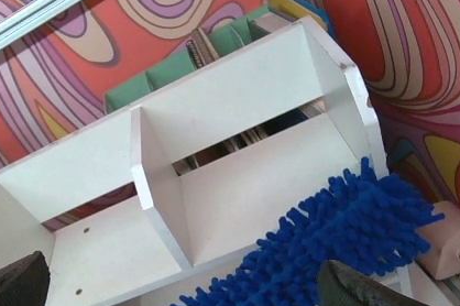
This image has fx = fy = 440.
fingertips → the bookshelf at pixel x=189, y=227 (millimetres): 311
